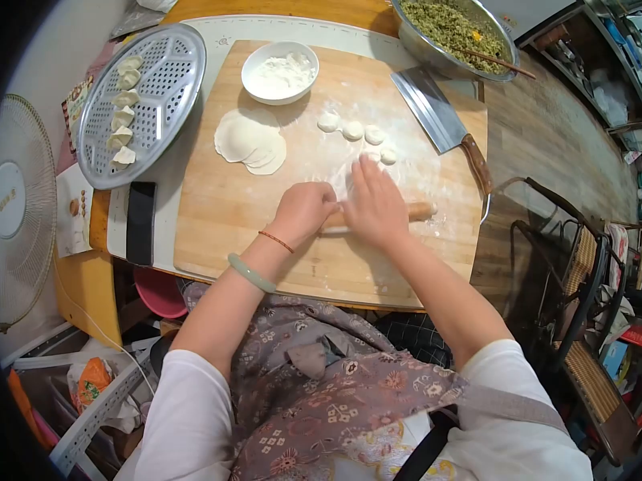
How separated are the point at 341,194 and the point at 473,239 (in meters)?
0.289

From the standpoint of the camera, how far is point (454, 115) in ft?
1.342

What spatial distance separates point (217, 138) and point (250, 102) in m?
0.089

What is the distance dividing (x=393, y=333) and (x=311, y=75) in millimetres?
502

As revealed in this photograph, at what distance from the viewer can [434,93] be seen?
1.691 feet

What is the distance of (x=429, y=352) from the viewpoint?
1.381ft

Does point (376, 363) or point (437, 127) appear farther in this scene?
point (437, 127)

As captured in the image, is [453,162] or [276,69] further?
[453,162]

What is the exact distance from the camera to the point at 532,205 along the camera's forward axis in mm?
1056

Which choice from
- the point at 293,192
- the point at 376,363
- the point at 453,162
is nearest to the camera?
the point at 376,363

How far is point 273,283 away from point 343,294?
0.552 ft

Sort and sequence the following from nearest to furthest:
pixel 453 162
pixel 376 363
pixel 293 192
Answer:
pixel 376 363 → pixel 293 192 → pixel 453 162

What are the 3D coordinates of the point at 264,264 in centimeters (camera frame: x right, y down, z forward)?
(-6.8, 2.8, 29.2)

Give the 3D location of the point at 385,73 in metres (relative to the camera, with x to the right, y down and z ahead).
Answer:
(0.117, -0.333, 0.398)

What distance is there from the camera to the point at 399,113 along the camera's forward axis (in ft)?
1.344

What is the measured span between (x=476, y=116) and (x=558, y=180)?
1.381 meters

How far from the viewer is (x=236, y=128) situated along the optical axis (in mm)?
381

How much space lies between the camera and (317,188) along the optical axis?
1.118ft

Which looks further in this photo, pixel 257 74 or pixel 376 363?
pixel 257 74

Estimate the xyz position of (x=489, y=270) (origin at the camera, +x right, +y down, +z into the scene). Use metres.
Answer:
(0.833, 0.158, 1.019)

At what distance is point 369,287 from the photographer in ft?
1.410

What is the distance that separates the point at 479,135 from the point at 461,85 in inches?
5.56

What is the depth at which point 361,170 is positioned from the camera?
1.224ft
